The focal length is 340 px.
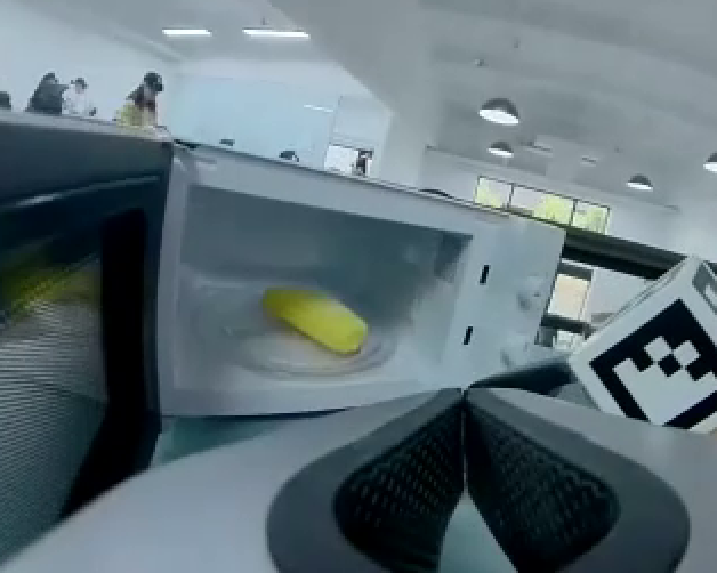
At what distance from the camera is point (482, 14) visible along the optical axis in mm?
3107

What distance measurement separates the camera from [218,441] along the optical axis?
1.044 ft

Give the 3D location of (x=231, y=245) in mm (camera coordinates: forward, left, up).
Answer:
(532, 193, 58)

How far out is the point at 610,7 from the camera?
213.5 cm

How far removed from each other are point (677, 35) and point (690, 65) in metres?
0.571

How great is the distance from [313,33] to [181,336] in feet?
9.679

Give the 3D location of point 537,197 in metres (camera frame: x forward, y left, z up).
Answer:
(5.742, -3.345, 1.641)

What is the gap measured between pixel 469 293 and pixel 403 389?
13.5 cm

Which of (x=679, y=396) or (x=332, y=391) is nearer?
(x=679, y=396)

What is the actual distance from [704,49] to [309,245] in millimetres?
4578

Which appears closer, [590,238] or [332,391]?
[332,391]

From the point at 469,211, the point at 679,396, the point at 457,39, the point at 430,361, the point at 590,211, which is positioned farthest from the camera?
the point at 590,211

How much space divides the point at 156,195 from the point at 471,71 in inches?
221.56

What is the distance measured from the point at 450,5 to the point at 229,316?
4.451 meters

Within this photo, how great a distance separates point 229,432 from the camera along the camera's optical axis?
33.3 centimetres

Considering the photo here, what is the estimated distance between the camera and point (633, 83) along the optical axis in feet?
10.011

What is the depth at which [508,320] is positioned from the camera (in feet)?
1.274

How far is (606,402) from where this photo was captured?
12.8 centimetres

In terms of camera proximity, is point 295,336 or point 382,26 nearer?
point 295,336

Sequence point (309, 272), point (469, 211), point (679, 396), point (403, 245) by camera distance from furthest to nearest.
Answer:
point (309, 272) > point (403, 245) > point (469, 211) > point (679, 396)

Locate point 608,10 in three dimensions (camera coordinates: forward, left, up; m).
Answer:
(2.173, -2.410, 2.808)

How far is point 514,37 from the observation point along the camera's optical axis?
328.0cm

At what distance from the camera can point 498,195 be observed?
6006 millimetres
